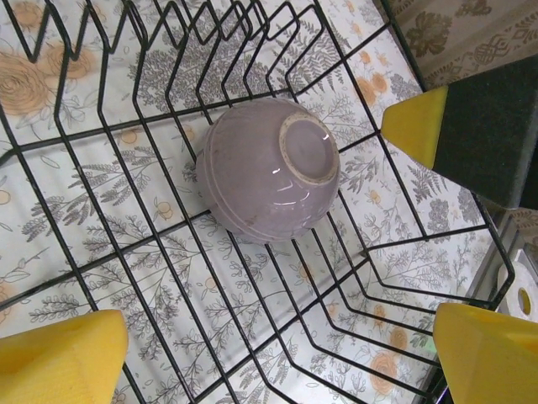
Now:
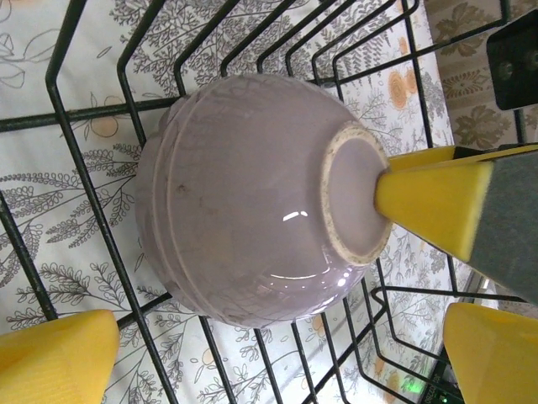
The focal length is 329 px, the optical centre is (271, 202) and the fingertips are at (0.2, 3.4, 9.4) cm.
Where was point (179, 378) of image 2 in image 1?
[190, 294]
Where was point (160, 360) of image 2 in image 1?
[177, 277]
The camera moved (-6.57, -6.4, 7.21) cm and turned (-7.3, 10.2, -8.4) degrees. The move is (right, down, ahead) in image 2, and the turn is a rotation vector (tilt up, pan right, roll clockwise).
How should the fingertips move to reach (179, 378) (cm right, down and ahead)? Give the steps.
Same point in image 1: (190, 294)
Lens distortion: small
With the camera's turn undone = (190, 294) rotated by (7.3, -10.2, 8.4) degrees = (117, 237)
Disparity in y = 237 - 378 = -141 px
Pixels from centre = 237 - 202 = 35 px
Depth = (focal length × move down - pixels from centre × move ahead) / disparity = (329 × (-6.4) - 35 × 7.21) / (-141) = (-2105.6 - 252.35) / (-141) = -2357.95 / (-141) = 16.7 cm
Right of the camera = (x - centre x) × depth / focal length = (179 - 271) × 16.7 / 329 = -4.7 cm
Down from the camera = (y - centre y) × depth / focal length = (378 - 202) × 16.7 / 329 = 8.9 cm
Offset = (right, down, depth) - fingertips = (-4.7, 8.9, 16.7) - (0.2, 3.4, 9.4) = (-4.9, 5.5, 7.3) cm
If I closed now, would that point be between the fingertips? no
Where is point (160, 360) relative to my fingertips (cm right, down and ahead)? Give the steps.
Same point in image 1: (177, 277)
Lens distortion: small
With the camera's turn undone = (177, 277) rotated by (7.3, -10.2, 8.4) degrees = (104, 218)
Disparity in y = 218 - 360 = -142 px
Pixels from centre = 218 - 202 = 16 px
Depth = (focal length × move down - pixels from centre × move ahead) / disparity = (329 × (-6.4) - 16 × 7.21) / (-142) = (-2105.6 - 115.36) / (-142) = -2220.96 / (-142) = 15.6 cm
Right of the camera ≈ -5.4 cm
Down from the camera ≈ 7.6 cm
Offset = (right, down, depth) - fingertips = (-5.4, 7.6, 15.6) - (0.2, 3.4, 9.4) = (-5.6, 4.2, 6.2) cm
If I closed now, would that point be between the fingertips? no
